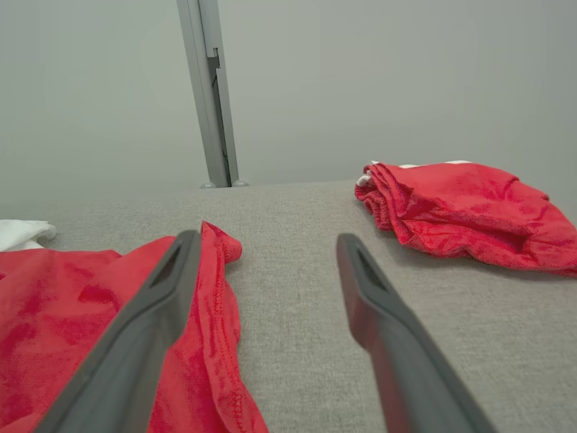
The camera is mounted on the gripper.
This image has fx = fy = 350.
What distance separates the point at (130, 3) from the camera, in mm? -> The camera is 566 mm from the point at (130, 3).
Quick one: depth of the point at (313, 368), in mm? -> Roughly 199 mm from the viewpoint.
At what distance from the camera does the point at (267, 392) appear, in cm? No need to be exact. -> Depth: 19 cm.
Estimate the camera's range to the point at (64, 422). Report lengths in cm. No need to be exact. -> The point at (64, 422) sits about 5 cm away.
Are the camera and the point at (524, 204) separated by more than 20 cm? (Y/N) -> Y.
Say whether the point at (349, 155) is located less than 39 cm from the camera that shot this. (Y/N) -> N.
